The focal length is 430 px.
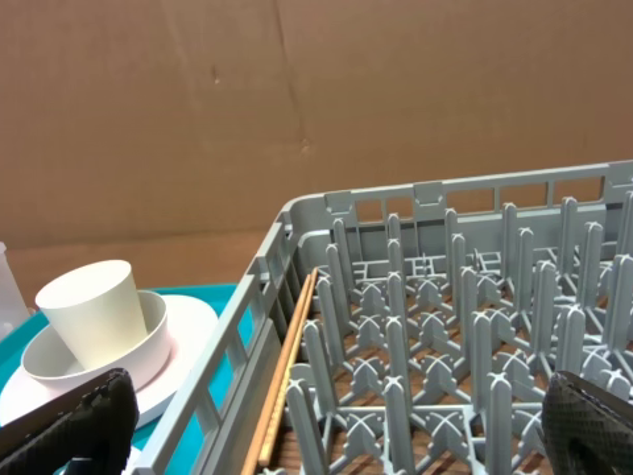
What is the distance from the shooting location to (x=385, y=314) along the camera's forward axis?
40.1cm

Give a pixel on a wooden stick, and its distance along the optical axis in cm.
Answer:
[292,358], 34.9 cm

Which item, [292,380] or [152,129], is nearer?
[292,380]

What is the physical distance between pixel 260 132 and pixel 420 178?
23.4 centimetres

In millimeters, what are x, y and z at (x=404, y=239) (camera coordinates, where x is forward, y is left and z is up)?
(460, -95, -2)

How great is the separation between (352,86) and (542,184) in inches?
10.44

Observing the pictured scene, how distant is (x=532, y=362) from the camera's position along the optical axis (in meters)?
0.308

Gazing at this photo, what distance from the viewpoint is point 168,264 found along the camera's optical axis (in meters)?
0.622

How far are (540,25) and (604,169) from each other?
20.8cm

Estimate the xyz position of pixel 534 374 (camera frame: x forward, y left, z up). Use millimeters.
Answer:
(306, -161, -101)

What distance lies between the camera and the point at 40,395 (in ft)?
1.215

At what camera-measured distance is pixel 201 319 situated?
42.8 cm

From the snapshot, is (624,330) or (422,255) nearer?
(624,330)

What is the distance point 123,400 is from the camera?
93 mm

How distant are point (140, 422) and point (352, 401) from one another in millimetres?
167

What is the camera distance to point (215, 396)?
357 millimetres

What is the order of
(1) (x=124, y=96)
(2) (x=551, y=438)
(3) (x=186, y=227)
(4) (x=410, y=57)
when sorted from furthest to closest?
(3) (x=186, y=227) → (1) (x=124, y=96) → (4) (x=410, y=57) → (2) (x=551, y=438)

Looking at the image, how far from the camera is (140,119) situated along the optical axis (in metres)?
0.634
